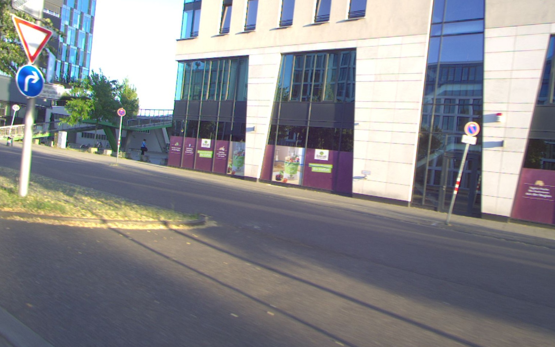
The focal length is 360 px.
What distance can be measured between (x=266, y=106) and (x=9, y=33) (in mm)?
11466

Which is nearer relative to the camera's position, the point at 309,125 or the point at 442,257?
the point at 442,257

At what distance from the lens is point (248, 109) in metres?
20.5

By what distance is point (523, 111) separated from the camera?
42.0ft

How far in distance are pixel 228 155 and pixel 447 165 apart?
12188 millimetres

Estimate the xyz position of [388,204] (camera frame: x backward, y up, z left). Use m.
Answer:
(-15.32, -1.31, -4.80)

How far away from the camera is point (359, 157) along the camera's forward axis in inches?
651

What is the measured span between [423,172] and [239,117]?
34.7ft

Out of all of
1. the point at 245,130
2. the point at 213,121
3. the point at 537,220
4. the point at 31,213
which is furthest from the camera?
the point at 213,121

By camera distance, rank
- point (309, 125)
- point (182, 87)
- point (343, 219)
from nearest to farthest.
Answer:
point (343, 219) < point (309, 125) < point (182, 87)

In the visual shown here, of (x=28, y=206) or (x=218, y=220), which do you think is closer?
(x=28, y=206)

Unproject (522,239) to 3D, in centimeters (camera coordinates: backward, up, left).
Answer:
(-979, -182, -696)

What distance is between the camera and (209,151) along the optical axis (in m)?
22.4

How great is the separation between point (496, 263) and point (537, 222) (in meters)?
7.60

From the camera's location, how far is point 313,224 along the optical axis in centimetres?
950

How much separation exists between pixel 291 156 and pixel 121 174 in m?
8.15

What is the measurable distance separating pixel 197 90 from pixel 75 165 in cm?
805

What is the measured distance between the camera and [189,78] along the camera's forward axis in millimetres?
23882

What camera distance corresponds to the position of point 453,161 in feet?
56.4

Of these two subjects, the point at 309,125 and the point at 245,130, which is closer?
the point at 309,125

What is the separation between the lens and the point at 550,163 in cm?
1243

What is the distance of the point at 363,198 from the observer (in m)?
16.4

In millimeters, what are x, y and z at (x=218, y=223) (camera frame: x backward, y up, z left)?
(-8540, -1111, 1360)
